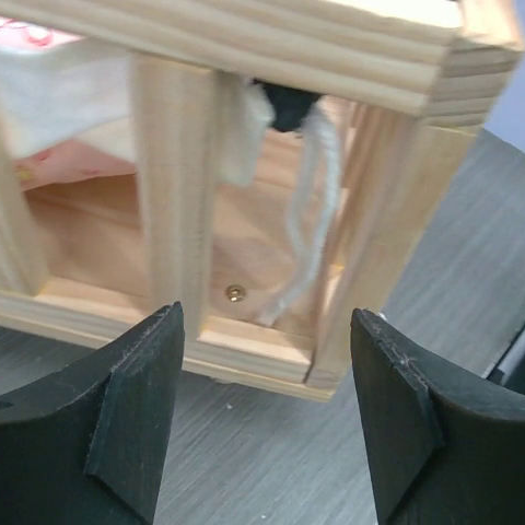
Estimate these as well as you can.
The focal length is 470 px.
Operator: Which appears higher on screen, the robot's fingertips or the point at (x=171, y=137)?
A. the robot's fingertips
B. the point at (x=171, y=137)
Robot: B
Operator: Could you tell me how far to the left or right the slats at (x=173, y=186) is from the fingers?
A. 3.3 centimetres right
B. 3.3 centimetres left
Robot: B
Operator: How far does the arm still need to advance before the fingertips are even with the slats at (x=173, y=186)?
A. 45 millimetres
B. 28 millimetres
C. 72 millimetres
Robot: A
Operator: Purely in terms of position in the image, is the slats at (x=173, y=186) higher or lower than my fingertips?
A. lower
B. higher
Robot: B
